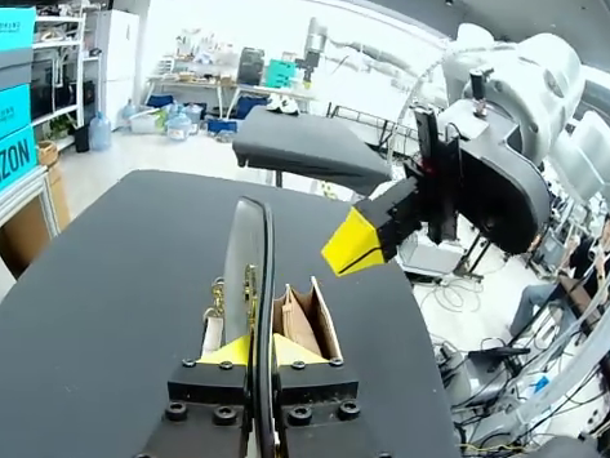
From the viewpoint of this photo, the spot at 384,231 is 0.2 m away.
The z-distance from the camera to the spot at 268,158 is 1.1 m.
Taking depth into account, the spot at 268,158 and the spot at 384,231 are 1.0 m apart.
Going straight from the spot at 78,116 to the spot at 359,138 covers 3.5 m.
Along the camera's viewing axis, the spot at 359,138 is 1.7 m out.
